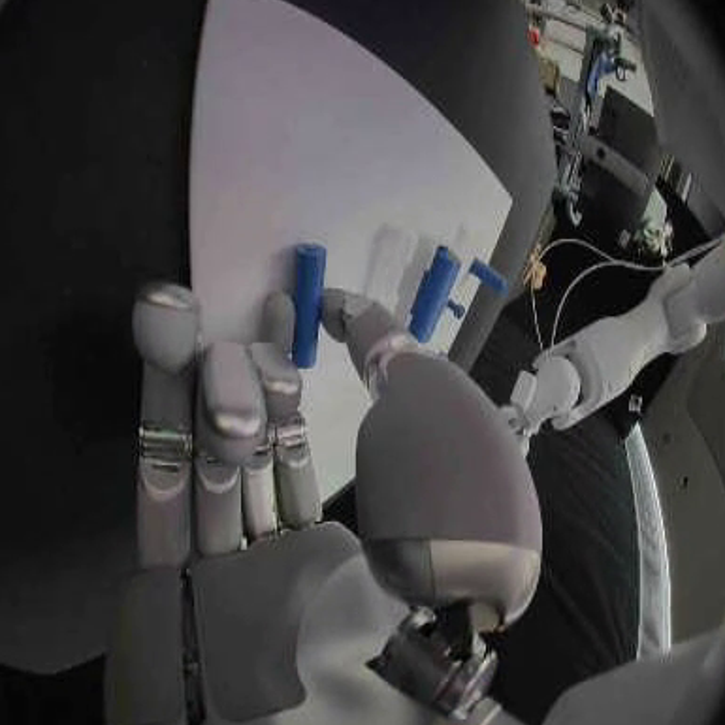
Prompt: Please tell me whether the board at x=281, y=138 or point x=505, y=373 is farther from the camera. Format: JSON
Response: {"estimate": "point x=505, y=373"}

